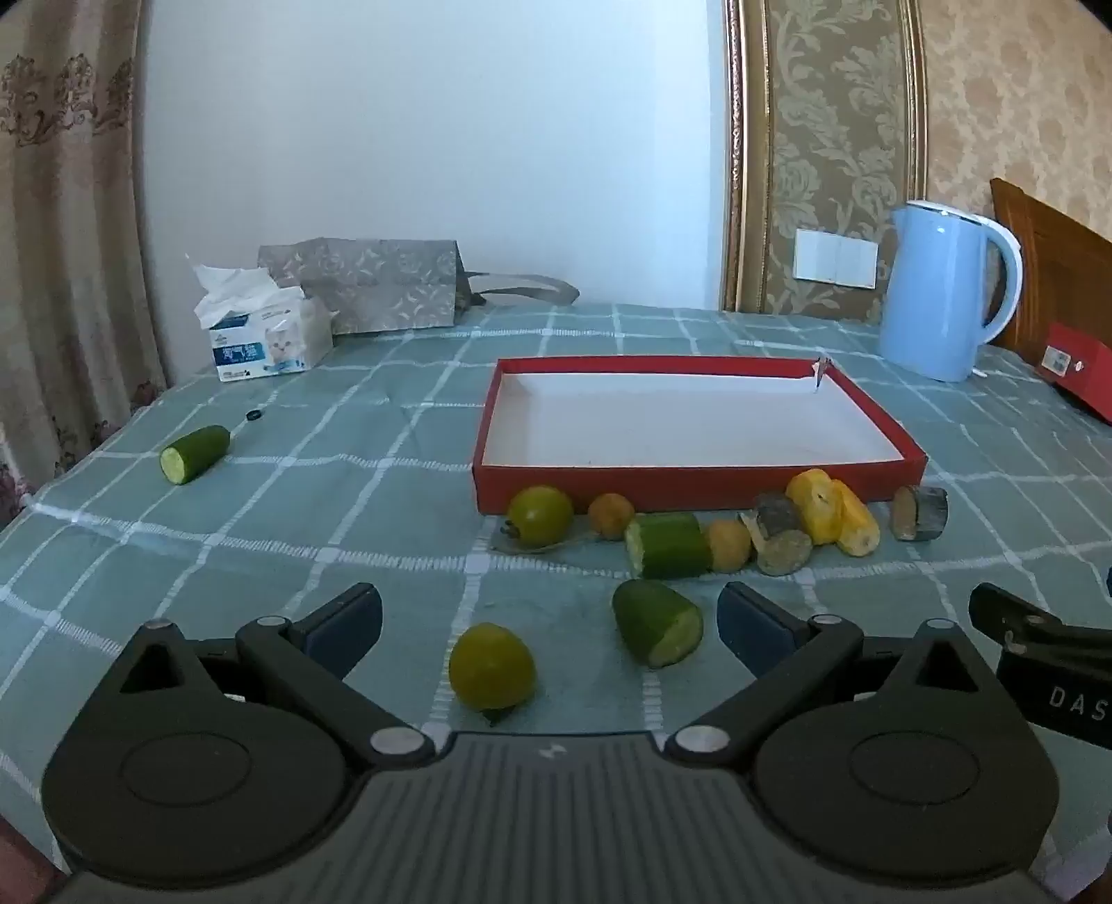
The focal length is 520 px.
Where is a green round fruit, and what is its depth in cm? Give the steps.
Position in the image: (538, 516)
Opposite edges: (507, 516), (573, 516)
Apparent size = 573 − 507 = 66 px
Actual size ≈ 3.6 cm
Distance = focal length × actual size / apparent size = 520 × 3.6 / 66 = 28.4 cm
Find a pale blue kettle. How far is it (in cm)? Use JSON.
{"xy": [932, 321], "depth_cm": 52.4}
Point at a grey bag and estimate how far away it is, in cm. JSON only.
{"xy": [376, 284], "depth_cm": 63.2}
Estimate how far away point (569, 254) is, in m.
0.884
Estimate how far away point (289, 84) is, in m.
0.720
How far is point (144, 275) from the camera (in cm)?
90.2
